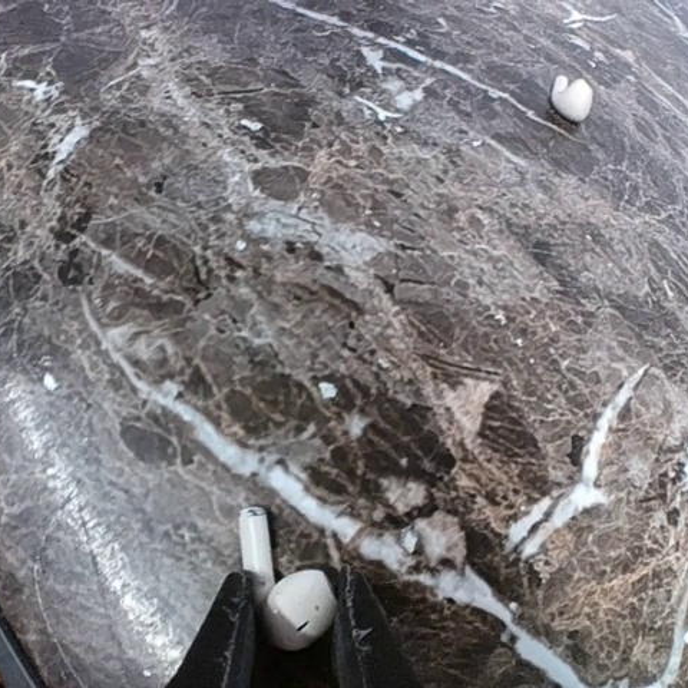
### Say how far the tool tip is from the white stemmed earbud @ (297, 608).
0.010 m

